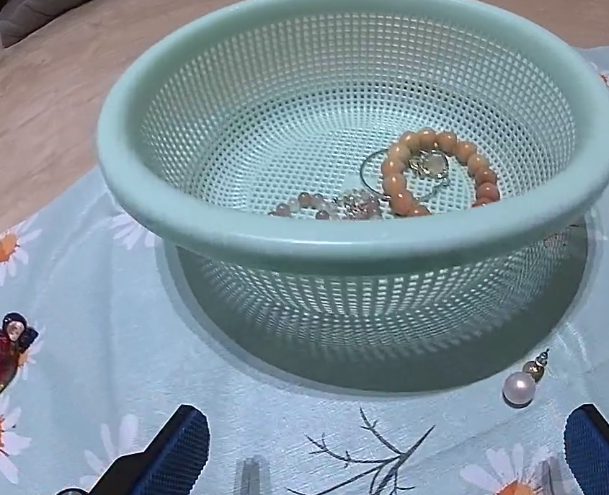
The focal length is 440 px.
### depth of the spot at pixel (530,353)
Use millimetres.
148 millimetres

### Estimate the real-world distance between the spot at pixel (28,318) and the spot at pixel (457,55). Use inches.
10.9 inches

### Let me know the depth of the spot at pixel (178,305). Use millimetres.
183 millimetres

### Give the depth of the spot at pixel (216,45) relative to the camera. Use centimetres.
21.5 centimetres

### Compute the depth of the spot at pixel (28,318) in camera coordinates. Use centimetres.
21.0 centimetres

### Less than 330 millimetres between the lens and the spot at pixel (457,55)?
Yes

